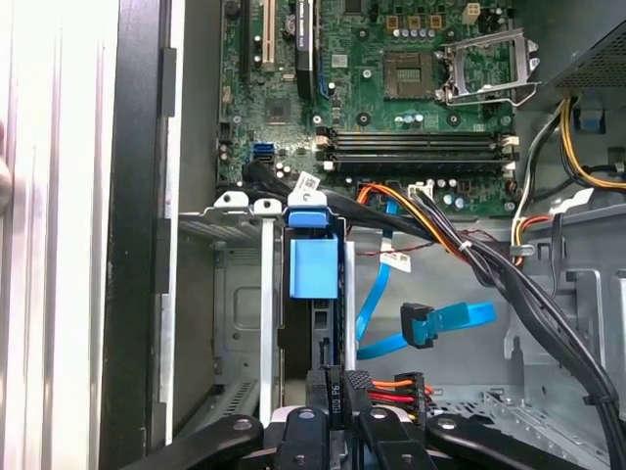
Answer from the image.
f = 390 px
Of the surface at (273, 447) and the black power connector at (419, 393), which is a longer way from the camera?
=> the black power connector at (419, 393)
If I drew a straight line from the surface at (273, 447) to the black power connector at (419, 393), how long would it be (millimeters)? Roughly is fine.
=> about 100 mm
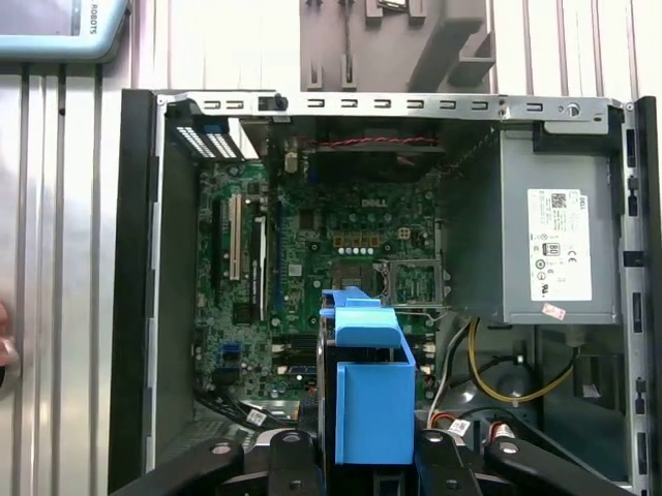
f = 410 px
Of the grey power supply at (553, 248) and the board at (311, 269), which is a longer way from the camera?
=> the board
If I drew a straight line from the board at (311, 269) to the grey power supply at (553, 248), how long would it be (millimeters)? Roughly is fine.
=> about 223 mm
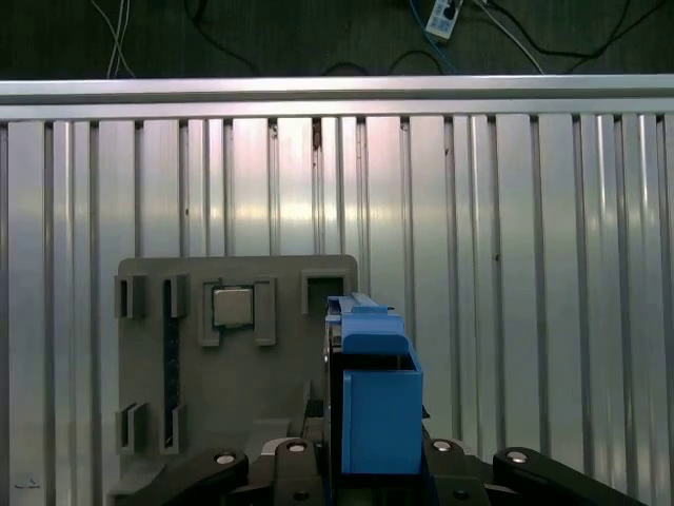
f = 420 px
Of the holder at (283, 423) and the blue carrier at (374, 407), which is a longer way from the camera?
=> the holder
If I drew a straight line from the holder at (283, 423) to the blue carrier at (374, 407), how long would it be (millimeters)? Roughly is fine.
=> about 274 mm
